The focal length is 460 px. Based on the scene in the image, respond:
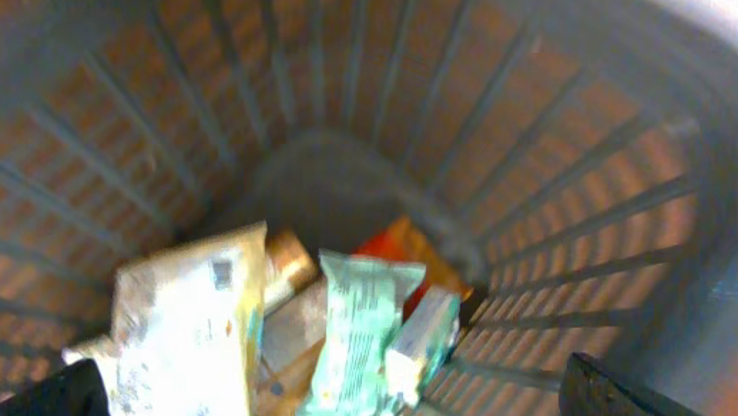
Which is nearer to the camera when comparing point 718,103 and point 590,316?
point 718,103

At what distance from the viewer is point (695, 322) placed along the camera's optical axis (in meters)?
0.178

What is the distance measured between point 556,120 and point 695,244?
0.325ft

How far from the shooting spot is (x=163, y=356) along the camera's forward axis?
1.030ft

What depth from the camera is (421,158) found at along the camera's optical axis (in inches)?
15.81

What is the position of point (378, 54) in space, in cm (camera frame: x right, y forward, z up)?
(0.6, 34.7, 11.3)

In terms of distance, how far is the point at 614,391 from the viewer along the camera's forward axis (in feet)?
0.263

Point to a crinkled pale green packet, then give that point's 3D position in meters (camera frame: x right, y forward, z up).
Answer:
[355,335], at (-0.010, 0.324, -0.090)

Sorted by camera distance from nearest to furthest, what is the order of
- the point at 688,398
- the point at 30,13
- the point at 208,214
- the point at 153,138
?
the point at 688,398
the point at 30,13
the point at 153,138
the point at 208,214

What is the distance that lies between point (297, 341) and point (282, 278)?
0.050 m

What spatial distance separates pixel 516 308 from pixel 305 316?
0.158m

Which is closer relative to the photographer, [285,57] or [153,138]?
[153,138]

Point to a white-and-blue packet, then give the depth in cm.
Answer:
(185,354), 31.3 cm

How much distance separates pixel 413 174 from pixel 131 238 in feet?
0.801

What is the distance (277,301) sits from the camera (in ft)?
1.187

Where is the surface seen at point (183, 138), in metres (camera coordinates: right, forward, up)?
(-0.132, 0.321, 0.049)

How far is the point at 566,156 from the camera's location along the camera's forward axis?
0.912 ft

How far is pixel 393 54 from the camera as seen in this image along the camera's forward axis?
1.099ft

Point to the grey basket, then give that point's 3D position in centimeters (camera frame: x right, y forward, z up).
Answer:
(562,175), at (11.6, 28.7, 1.9)

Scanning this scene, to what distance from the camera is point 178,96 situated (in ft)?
0.959
